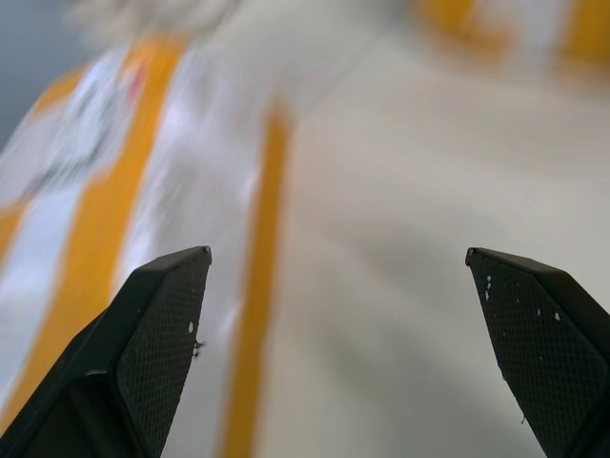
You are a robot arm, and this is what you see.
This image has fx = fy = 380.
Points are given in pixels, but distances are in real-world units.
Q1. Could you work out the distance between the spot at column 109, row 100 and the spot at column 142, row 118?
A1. My estimate is 4.5 cm.

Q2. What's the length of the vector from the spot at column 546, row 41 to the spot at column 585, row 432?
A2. About 22.5 cm, straight-line.

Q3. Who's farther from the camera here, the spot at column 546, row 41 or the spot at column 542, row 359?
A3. The spot at column 546, row 41 is farther.

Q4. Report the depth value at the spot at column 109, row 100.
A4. Roughly 23.5 cm from the viewpoint.

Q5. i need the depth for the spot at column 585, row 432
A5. Roughly 6.1 cm from the viewpoint.

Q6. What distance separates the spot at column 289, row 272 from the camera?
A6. It's about 24.1 cm away.

